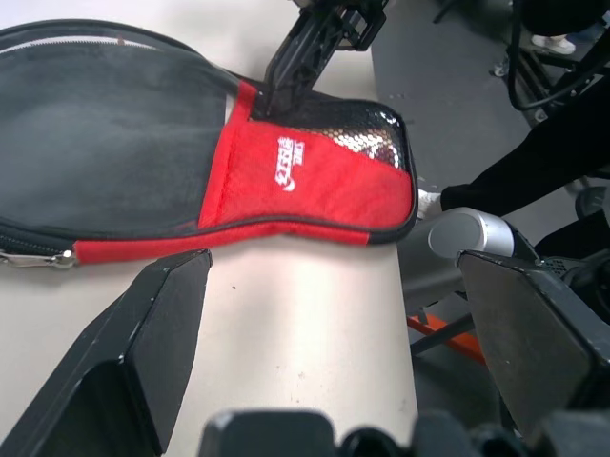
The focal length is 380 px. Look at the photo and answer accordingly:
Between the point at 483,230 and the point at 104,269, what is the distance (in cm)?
32.6

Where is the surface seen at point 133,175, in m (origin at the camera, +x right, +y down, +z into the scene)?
(-0.089, -0.028, 0.195)

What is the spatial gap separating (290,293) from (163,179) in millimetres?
90

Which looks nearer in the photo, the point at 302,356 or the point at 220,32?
the point at 302,356

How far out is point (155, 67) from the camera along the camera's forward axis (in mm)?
239

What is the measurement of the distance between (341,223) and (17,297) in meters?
0.148

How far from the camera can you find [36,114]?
202mm

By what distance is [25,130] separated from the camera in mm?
196

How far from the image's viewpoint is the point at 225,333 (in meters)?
0.166

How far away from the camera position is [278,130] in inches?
8.47

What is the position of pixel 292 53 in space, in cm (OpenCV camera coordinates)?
(-0.8, -10.4, 22.0)

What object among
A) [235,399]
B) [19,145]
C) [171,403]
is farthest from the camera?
[19,145]

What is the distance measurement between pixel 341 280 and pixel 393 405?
6.2 cm

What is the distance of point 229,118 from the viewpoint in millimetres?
225

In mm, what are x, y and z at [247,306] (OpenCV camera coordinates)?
(-27, 36, 176)

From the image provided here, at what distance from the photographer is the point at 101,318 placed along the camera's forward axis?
6.5cm

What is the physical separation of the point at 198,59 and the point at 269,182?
0.115 m

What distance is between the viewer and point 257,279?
184mm

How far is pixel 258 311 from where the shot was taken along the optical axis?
0.175m

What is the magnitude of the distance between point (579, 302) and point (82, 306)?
0.566 feet

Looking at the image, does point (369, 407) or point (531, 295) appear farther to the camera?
point (369, 407)

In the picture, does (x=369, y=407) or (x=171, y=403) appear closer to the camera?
(x=171, y=403)

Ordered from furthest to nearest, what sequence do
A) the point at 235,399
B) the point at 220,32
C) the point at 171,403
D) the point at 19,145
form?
1. the point at 220,32
2. the point at 19,145
3. the point at 235,399
4. the point at 171,403
